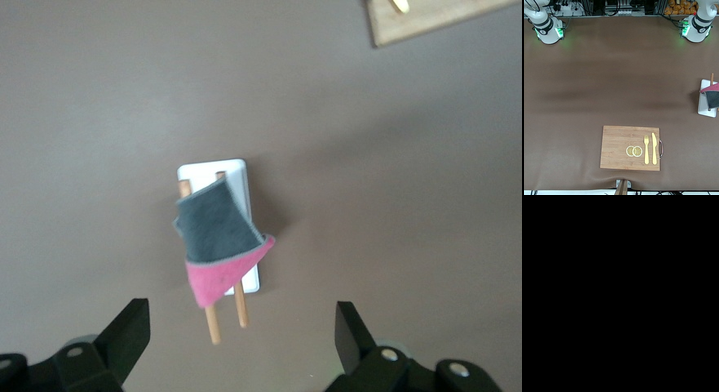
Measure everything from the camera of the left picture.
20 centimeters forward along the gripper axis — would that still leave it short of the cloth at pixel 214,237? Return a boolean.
true
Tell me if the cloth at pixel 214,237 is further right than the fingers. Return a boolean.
false
